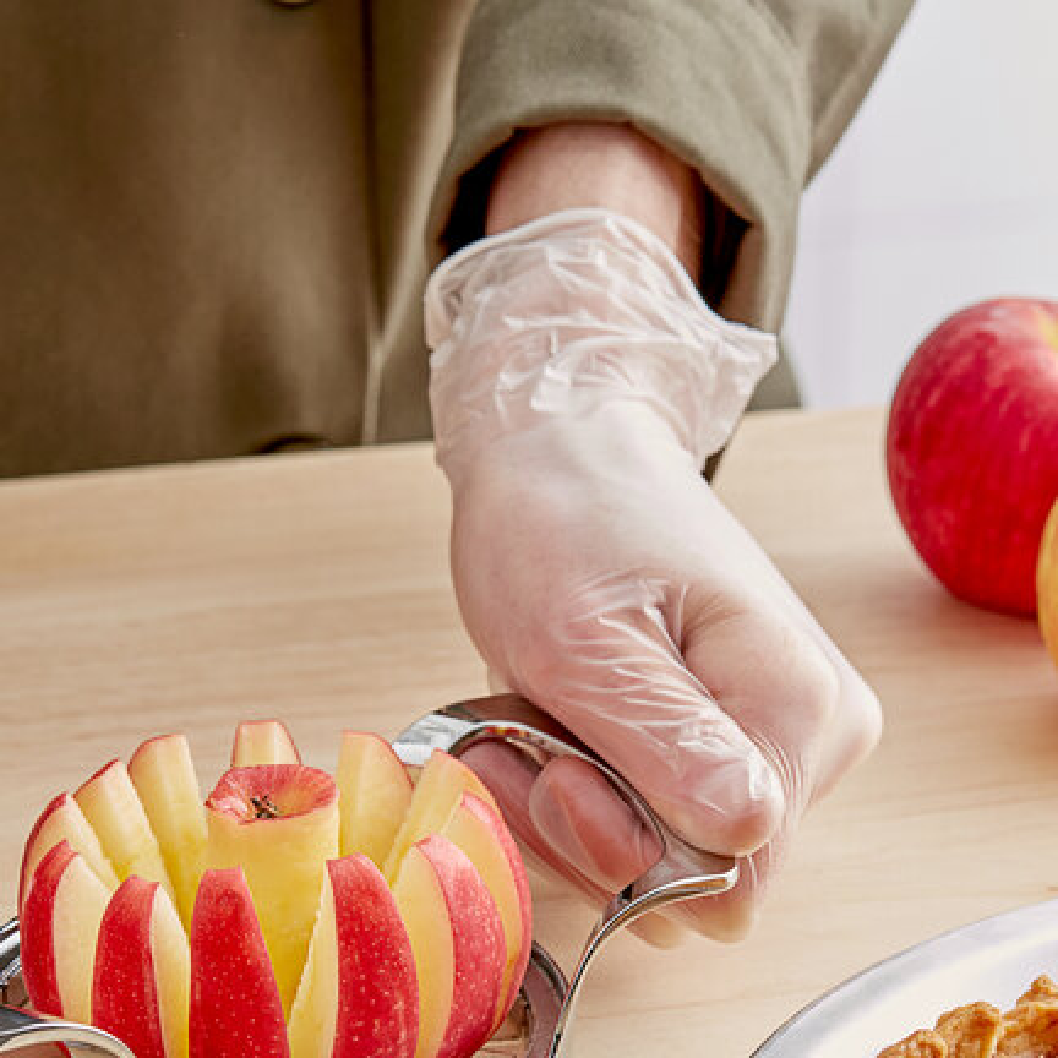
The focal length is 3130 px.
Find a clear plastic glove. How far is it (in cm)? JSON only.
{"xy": [628, 559], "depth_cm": 63.1}
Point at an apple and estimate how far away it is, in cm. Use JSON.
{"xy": [280, 922], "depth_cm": 53.5}
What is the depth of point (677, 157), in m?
0.759
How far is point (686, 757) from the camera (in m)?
0.584
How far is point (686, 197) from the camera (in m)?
0.770
